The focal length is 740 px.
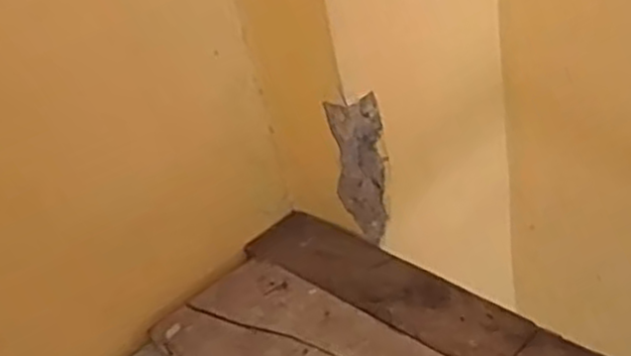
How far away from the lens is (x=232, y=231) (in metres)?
0.762

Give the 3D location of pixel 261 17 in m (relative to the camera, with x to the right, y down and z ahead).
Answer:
(-0.041, -0.136, 0.689)

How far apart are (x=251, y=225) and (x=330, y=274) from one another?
11.4 cm

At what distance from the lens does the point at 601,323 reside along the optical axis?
0.838 metres

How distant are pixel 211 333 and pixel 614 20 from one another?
484 mm

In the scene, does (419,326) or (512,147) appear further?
(512,147)

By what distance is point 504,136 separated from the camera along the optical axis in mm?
851

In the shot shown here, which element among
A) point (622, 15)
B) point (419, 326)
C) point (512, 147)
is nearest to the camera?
point (419, 326)

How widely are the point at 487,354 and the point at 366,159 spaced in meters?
0.225

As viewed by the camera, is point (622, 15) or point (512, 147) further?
point (512, 147)

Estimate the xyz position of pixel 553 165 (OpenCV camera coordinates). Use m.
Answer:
(0.273, -0.018, 0.829)

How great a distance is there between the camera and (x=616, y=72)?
734 mm

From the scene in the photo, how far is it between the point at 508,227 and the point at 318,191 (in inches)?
10.06

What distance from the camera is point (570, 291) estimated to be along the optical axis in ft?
2.817

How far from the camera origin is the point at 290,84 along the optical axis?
72.8 centimetres

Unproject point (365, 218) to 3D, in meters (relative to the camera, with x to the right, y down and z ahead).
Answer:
(0.049, 0.040, 0.733)

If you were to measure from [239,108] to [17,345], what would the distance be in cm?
27.0

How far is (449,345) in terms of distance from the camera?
1.930ft

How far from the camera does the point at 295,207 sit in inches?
30.91

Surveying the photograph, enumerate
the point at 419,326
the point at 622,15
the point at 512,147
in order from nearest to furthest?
the point at 419,326 → the point at 622,15 → the point at 512,147

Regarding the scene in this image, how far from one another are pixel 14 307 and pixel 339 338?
0.252 meters

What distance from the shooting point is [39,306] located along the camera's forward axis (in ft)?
2.169
